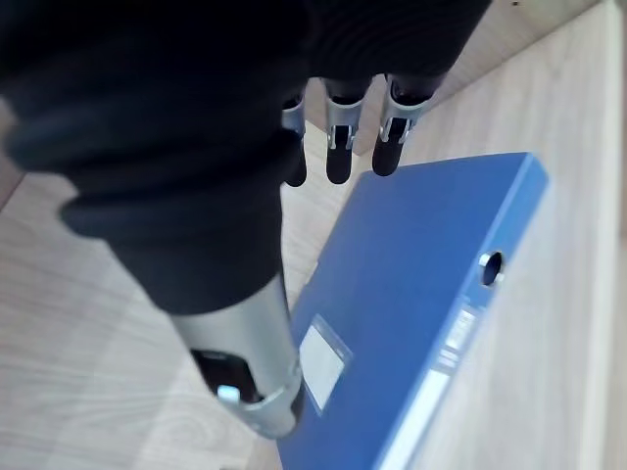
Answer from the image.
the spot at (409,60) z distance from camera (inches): 2.6
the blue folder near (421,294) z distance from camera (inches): 9.3
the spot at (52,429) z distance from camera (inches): 12.9
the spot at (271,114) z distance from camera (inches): 2.1
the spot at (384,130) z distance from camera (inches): 5.6
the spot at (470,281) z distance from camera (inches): 8.2
